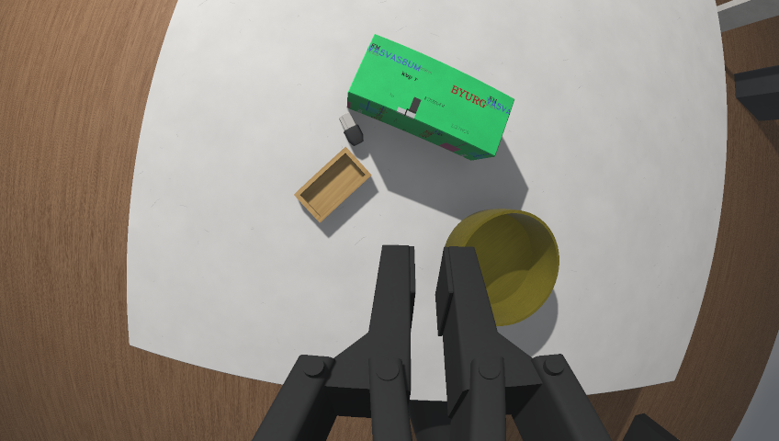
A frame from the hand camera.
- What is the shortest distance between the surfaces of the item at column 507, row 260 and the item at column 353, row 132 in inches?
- 5.1 inches.
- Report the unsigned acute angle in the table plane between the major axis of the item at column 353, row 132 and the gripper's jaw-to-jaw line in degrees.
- 61°.
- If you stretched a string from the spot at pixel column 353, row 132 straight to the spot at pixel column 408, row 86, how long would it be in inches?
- 3.0 inches.
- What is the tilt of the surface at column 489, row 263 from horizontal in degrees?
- 0°.
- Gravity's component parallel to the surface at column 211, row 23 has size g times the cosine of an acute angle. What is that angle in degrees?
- 90°.
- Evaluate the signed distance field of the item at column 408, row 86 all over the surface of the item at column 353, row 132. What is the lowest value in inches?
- 0.2 inches.
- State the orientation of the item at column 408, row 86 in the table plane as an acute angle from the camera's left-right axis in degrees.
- 22°.
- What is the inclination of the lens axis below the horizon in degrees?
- 80°.
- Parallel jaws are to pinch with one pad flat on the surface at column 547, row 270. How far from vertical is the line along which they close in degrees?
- 88°.
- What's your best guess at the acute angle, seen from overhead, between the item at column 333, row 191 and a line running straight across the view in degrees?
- 42°.
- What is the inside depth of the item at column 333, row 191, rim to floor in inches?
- 0.3 inches.
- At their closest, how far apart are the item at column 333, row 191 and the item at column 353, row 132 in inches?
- 0.2 inches.
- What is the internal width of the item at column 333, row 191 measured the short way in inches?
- 1.2 inches.
